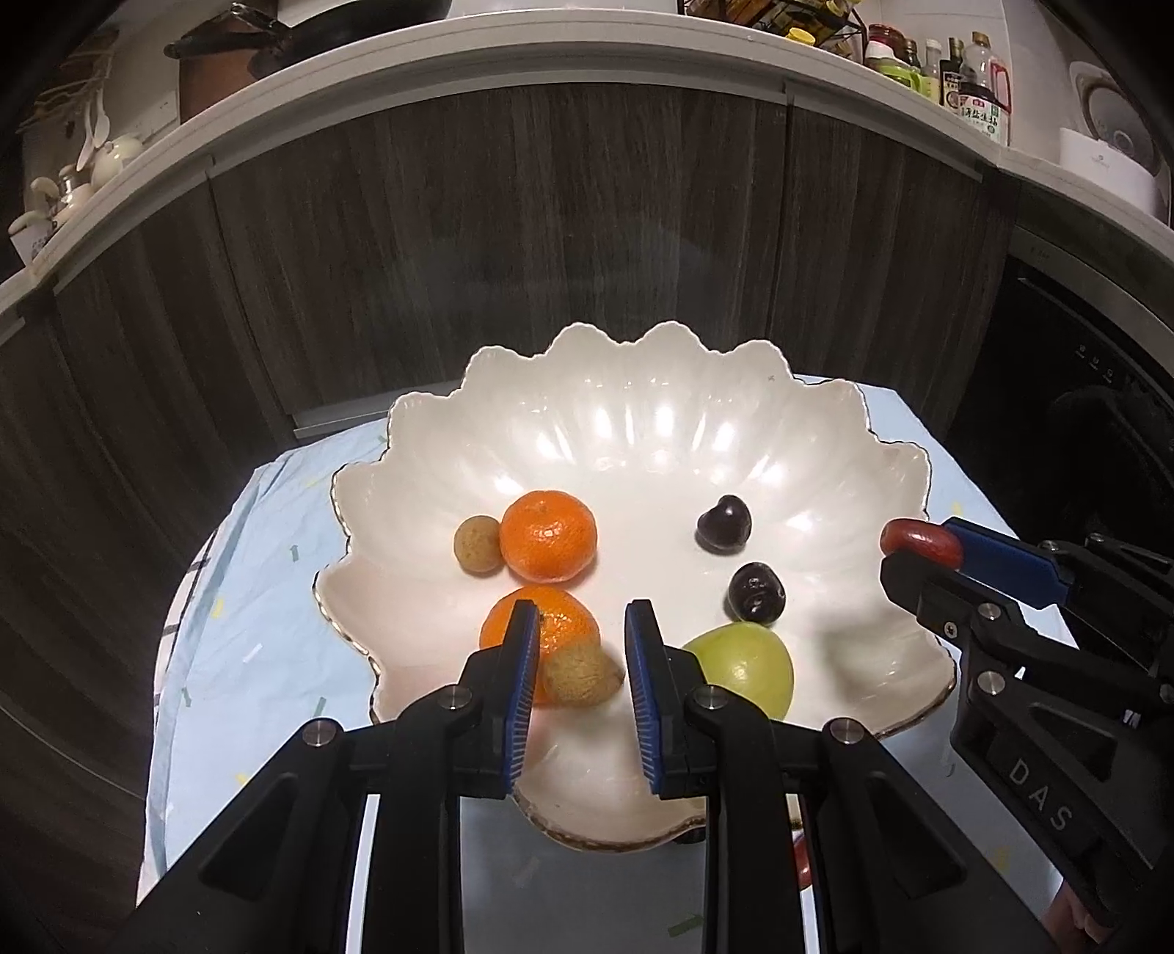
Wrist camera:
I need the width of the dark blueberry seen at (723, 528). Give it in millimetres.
~29 millimetres.
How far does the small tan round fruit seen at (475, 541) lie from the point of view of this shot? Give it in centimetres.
~20.8 centimetres.
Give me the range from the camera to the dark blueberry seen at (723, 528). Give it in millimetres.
~215 millimetres.
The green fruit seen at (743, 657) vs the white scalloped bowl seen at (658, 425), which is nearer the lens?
The green fruit.
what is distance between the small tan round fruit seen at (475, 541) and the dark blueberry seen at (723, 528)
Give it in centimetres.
~12.0 centimetres.
